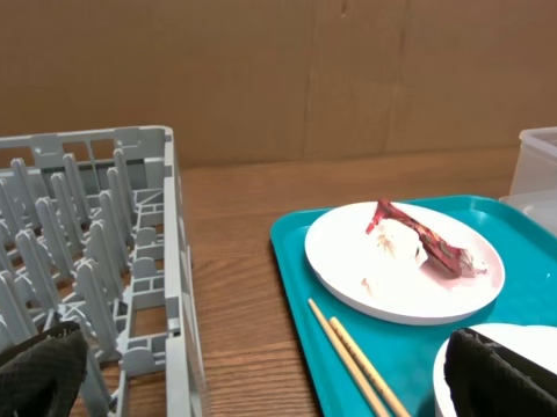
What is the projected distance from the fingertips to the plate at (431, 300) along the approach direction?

Around 7.7 inches forward.

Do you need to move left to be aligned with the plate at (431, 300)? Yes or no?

no

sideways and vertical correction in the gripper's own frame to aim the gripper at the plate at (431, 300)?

It's 5.7 inches right and 5.8 inches down in the gripper's frame.

